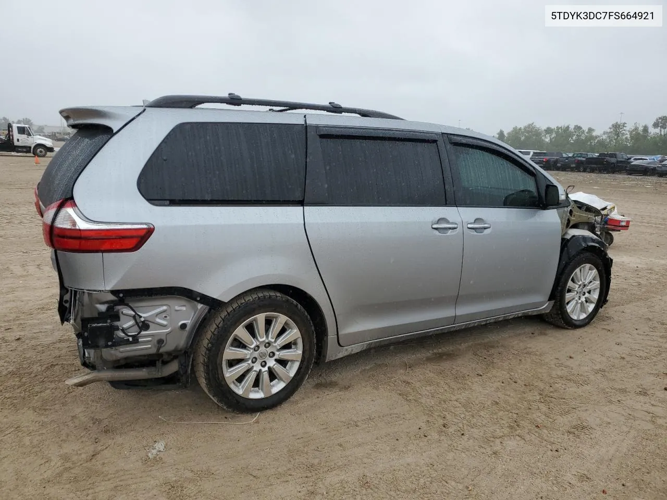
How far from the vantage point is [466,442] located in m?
2.87

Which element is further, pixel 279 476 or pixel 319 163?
pixel 319 163

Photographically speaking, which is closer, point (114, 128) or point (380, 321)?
point (114, 128)

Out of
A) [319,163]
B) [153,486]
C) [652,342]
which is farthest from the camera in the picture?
[652,342]

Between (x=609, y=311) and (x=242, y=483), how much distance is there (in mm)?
4448

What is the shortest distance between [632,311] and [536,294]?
1.74 m

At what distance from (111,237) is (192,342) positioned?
73 centimetres

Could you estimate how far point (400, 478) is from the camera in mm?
2553

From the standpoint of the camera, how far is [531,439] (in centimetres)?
291

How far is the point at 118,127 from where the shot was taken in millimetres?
2738

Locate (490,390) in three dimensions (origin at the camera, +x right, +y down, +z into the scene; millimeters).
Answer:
(1085, 974, 3492)

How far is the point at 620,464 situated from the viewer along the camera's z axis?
2.71m

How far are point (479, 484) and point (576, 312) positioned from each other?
9.02ft

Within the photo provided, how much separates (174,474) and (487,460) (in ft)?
5.36

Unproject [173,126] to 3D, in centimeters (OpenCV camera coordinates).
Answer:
(-90, -69, 283)

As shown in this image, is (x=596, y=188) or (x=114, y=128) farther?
(x=596, y=188)

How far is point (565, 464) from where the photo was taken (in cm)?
269

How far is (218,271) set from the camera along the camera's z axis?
2.82 m

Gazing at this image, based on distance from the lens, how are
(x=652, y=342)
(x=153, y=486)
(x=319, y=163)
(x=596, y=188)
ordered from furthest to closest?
(x=596, y=188)
(x=652, y=342)
(x=319, y=163)
(x=153, y=486)

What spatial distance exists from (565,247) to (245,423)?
125 inches

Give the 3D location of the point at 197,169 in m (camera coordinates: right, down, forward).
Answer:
(-0.77, -0.46, 2.85)

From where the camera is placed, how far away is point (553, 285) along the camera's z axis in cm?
447

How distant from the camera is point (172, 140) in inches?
110
